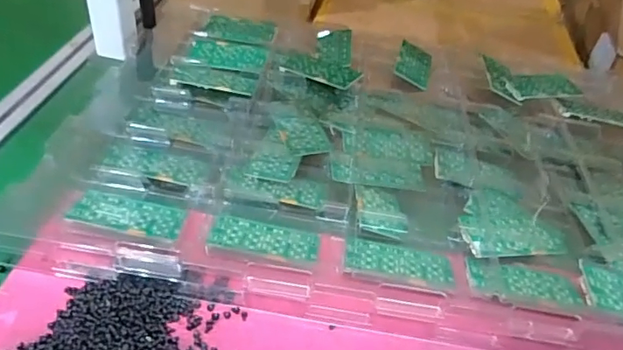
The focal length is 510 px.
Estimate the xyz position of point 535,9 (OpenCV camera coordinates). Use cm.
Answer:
(52.6, -38.8, 120.4)

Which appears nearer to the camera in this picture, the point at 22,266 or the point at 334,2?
the point at 22,266

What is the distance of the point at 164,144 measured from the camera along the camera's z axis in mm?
516

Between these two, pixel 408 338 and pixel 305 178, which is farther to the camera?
pixel 305 178

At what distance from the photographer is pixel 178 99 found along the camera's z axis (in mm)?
565

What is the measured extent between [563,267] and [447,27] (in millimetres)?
753

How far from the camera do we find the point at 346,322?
0.401m

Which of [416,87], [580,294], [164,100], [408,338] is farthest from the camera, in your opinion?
[416,87]

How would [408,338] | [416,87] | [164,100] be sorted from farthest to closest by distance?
[416,87] → [164,100] → [408,338]

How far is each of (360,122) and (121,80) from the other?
27.1 centimetres

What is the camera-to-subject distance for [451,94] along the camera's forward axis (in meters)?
0.630

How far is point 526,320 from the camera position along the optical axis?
38.8 cm

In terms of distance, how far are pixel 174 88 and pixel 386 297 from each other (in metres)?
0.337

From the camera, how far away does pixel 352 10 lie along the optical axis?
43.20 inches

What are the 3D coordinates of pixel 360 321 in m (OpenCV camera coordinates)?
(0.038, 0.114, 0.401)

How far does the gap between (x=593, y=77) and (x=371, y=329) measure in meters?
0.901

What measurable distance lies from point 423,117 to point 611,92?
676 millimetres

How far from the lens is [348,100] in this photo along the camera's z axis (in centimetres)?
60.1

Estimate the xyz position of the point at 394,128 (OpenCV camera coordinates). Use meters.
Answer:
(0.092, -0.052, 0.570)

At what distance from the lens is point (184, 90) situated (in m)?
0.576

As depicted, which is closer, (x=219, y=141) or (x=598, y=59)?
(x=219, y=141)

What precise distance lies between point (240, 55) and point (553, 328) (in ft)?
1.482

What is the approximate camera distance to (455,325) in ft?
1.300
